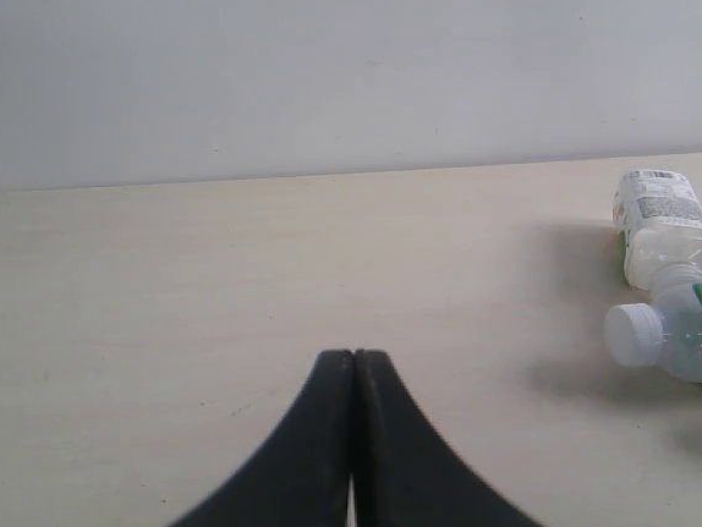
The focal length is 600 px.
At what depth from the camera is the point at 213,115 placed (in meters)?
0.650

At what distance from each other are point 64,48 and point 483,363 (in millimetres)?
498

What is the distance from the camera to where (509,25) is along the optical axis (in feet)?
2.116

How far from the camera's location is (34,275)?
1.703 feet

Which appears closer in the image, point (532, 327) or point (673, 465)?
point (673, 465)

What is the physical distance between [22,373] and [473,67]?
1.727 feet

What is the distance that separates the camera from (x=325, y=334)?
450 millimetres

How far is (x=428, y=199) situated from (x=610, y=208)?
18.6 centimetres

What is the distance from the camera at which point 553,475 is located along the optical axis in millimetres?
347

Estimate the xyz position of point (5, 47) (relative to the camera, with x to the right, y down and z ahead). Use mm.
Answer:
(-335, -210, 582)

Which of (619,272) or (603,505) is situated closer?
(603,505)

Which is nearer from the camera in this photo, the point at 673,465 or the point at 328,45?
the point at 673,465

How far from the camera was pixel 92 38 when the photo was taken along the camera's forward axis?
58.9cm

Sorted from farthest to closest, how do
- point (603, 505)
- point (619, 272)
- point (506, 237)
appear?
point (506, 237), point (619, 272), point (603, 505)

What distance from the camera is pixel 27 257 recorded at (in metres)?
0.544

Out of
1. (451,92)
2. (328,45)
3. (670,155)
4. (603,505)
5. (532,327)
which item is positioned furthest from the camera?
(670,155)

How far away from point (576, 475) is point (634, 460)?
0.122 ft

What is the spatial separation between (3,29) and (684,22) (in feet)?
2.358

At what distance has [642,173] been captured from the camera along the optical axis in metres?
0.549

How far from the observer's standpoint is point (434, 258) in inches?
21.24

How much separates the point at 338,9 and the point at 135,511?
0.491 metres

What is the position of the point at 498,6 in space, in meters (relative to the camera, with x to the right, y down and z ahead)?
(0.157, -0.274, 0.632)

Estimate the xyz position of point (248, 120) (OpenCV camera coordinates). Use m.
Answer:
(-0.113, -0.158, 0.658)
